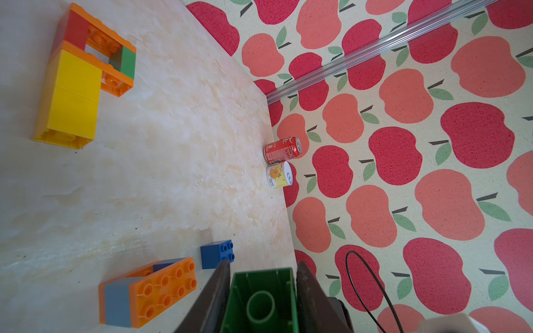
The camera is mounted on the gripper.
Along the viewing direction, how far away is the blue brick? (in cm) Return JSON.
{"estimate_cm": 27.9}
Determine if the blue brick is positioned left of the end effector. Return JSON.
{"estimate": true}
